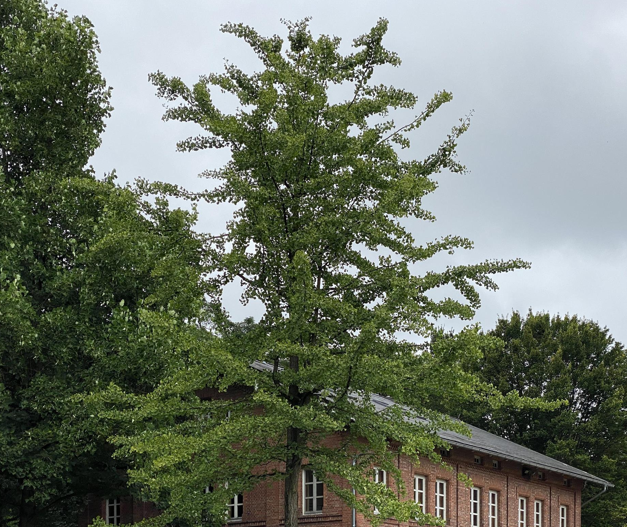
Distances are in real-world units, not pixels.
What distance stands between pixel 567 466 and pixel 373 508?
84.6 feet

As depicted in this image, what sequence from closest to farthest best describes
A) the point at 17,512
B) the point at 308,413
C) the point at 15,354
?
the point at 308,413 → the point at 15,354 → the point at 17,512

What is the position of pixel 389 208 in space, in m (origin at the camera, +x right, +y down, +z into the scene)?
(1.42, -1.03, 16.03)

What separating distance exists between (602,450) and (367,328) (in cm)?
3623

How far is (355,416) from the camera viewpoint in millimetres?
15888

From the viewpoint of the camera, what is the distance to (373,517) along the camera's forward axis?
15.5 m

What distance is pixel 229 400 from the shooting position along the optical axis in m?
17.6

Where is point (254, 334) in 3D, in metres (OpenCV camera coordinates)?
(-1.18, 1.42, 16.96)

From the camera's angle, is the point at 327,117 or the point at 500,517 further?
the point at 500,517

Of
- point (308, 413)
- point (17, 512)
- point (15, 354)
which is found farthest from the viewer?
point (17, 512)

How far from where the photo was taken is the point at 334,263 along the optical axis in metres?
17.3

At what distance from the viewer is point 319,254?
16861 mm

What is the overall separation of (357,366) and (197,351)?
9.78 feet

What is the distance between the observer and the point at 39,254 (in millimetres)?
22853

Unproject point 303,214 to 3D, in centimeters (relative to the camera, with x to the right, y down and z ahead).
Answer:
(-19, -96, 1693)

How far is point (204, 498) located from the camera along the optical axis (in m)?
16.7

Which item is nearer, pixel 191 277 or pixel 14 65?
pixel 191 277

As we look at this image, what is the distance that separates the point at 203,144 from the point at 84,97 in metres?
6.97

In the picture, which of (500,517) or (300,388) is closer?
(300,388)

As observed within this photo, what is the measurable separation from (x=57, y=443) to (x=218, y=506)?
6.54 m

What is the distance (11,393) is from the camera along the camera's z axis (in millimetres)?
22038

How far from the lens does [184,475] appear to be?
1613 centimetres

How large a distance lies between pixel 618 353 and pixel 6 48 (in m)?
38.0
